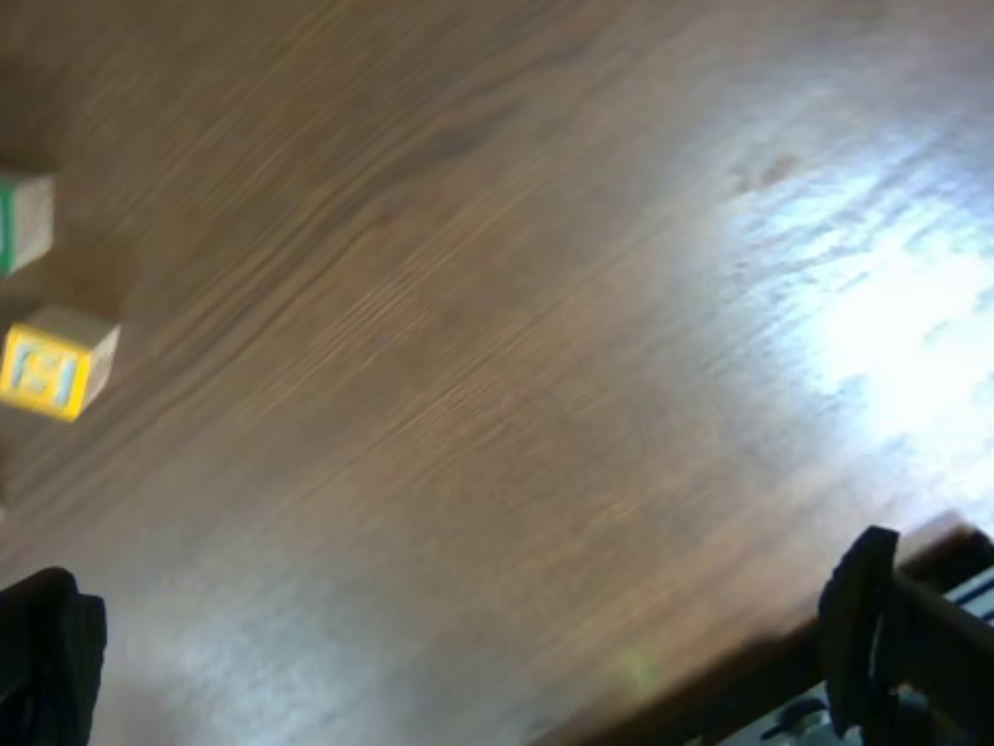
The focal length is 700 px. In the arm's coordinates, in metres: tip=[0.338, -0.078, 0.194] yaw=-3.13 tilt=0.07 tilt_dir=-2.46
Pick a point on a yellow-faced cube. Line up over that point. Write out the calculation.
Yellow-faced cube: pixel (63, 341)
Where the gripper would land: (402, 258)
Error right in the picture ≈ -0.129 m
Error up in the picture ≈ -0.024 m
Picture right, in the arm's axes = (cos(yaw), sin(yaw)) = (cos(-3.13), sin(-3.13)) = (-1.000, -0.012)
Picture up, in the arm's axes = (-sin(yaw), cos(yaw)) = (0.012, -1.000)
Move = error right × picture right + error up × picture up = -0.129 × (-1.000, -0.012) + (-0.024) × (0.012, -1.000) = (0.129, 0.026) m
New position = tip + move = (0.338, -0.078) + (0.129, 0.026) = (0.467, -0.052) m
Distance to move = √(0.129² + 0.026²) = 0.132 m
Lined up already (within 0.02 m)? 0.132 ≥ 0.02, so no
